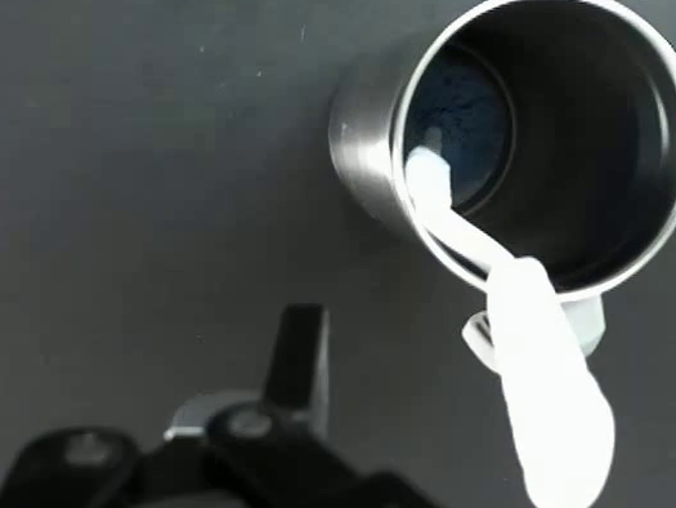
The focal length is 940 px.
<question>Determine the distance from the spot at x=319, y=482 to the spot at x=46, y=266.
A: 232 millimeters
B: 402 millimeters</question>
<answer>B</answer>
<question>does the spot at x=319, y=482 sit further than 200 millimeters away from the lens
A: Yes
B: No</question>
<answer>B</answer>
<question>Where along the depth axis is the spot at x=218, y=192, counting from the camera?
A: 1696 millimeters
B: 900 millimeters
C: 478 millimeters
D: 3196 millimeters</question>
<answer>C</answer>
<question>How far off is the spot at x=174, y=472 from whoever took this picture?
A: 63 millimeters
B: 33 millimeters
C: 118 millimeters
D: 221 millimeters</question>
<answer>C</answer>
